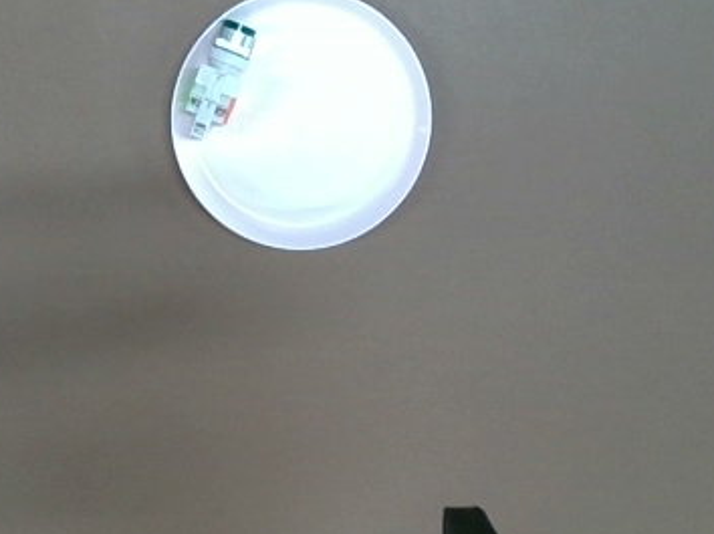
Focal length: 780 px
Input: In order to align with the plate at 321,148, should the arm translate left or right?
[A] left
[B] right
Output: B
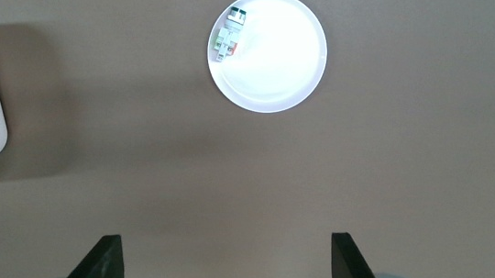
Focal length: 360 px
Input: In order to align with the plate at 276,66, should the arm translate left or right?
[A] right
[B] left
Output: A
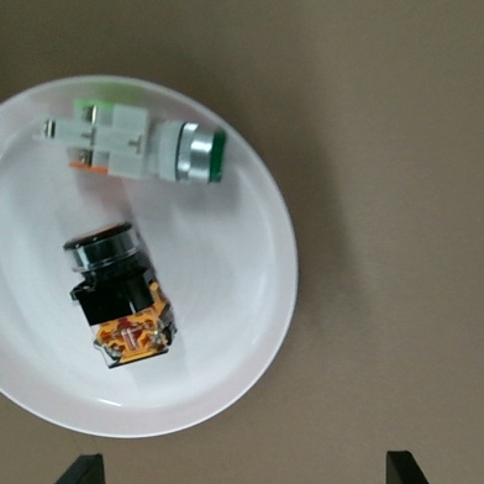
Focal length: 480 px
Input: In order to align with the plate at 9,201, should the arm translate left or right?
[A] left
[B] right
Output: A
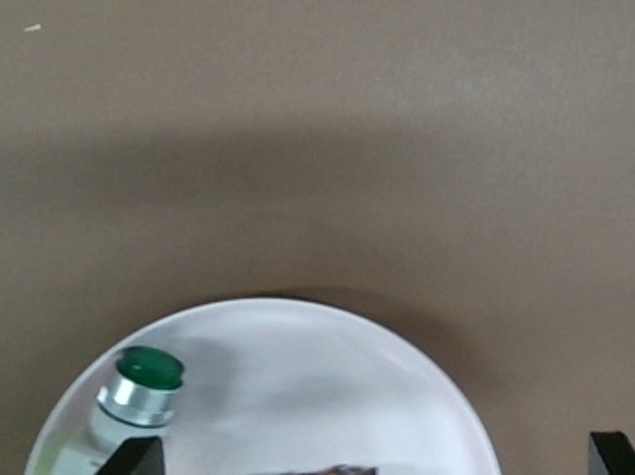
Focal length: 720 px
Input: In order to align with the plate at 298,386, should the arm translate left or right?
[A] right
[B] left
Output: B
